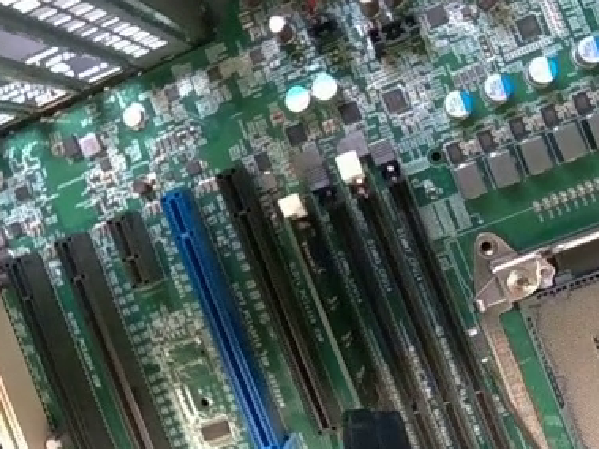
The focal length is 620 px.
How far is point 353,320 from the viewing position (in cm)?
19.8

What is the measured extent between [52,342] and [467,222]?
0.144 metres

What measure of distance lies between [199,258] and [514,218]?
0.100 metres

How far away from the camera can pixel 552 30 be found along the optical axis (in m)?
0.185

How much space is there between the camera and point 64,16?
5.89 inches

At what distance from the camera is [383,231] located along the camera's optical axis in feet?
0.639

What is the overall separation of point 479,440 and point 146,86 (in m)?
0.160

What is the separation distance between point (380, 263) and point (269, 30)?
3.30 inches

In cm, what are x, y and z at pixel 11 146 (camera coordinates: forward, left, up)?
(22.3, 10.2, 2.8)

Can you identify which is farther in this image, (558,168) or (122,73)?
(122,73)

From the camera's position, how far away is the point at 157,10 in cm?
17.1

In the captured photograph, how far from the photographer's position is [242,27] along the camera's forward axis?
8.01 inches

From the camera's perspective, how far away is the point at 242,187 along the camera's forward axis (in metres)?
0.198

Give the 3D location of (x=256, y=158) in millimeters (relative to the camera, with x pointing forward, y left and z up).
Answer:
(206, 14, 22)

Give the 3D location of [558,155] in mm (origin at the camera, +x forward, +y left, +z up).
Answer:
(185, -79, 21)

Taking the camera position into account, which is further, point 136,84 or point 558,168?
point 136,84

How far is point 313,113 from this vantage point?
0.661 ft

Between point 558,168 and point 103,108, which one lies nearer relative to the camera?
point 558,168

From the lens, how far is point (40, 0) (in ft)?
0.451

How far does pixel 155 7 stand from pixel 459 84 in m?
0.094

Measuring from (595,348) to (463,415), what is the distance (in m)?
0.046
